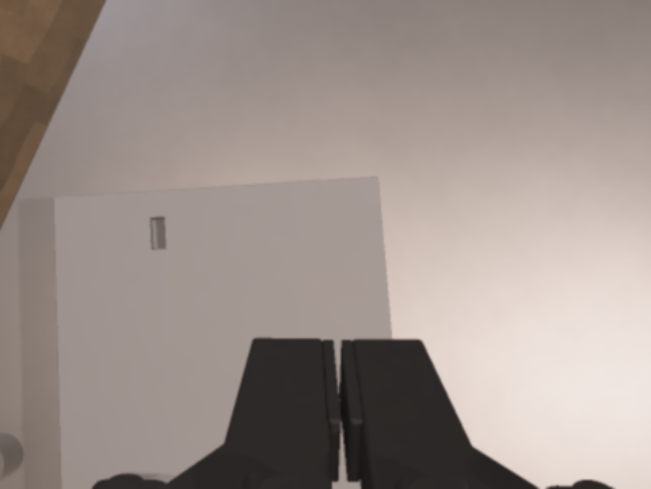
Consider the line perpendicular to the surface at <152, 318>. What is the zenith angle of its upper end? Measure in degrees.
0 degrees
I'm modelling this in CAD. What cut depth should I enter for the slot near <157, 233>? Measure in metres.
0.009 m
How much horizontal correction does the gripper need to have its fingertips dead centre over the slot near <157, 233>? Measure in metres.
0.093 m
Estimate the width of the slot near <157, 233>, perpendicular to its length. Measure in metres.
0.008 m
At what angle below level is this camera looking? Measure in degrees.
81 degrees
